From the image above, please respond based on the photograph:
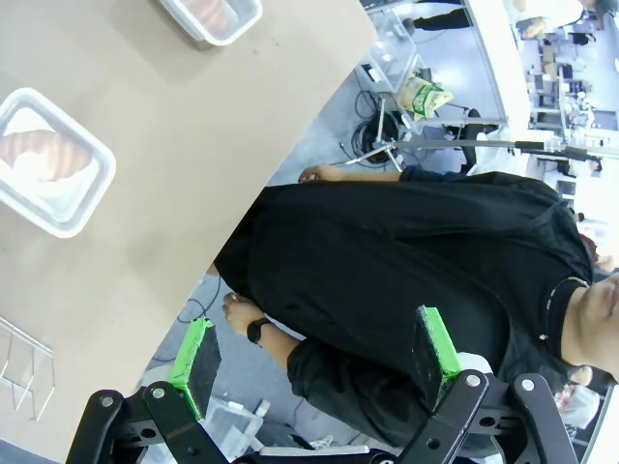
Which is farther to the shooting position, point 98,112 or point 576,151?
point 576,151

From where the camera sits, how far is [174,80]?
49.6 centimetres

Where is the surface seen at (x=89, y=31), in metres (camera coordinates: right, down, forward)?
(-0.324, -0.308, 0.381)

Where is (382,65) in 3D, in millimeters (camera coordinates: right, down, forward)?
(469, -1125, 2048)

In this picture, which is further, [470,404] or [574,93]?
[574,93]

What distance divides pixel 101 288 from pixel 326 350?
380 mm

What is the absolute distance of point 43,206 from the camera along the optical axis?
1.283ft

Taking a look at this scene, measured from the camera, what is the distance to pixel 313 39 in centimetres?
67.2

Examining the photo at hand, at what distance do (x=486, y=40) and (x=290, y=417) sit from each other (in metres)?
2.425

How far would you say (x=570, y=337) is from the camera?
0.382 meters

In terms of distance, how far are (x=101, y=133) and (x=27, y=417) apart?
0.460 m

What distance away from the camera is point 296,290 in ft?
1.982

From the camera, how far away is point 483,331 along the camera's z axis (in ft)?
1.407

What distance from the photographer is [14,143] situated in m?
0.324

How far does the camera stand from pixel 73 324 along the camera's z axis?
441 mm

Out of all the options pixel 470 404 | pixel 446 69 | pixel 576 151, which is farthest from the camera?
pixel 446 69

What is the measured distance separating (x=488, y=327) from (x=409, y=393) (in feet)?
0.474

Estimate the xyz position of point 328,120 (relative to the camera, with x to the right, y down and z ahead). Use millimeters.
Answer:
(106, -671, 1898)

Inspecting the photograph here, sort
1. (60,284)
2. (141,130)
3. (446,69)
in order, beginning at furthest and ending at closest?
1. (446,69)
2. (141,130)
3. (60,284)

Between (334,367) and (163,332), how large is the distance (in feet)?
0.956

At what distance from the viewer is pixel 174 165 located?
525 millimetres
